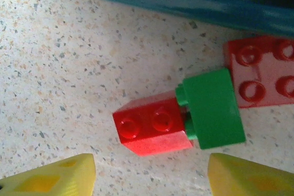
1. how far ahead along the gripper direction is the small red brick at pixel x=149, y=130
The forward offset of the small red brick at pixel x=149, y=130 from the gripper's fingertips along the gripper's axis is 0.7 centimetres.
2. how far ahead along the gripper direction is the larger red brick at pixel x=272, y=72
The forward offset of the larger red brick at pixel x=272, y=72 from the gripper's fingertips along the gripper's axis is 1.4 centimetres.
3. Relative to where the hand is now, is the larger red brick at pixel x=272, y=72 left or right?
In the photo, the larger red brick at pixel x=272, y=72 is found to the right of the gripper.
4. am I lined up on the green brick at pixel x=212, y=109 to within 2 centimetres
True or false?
False
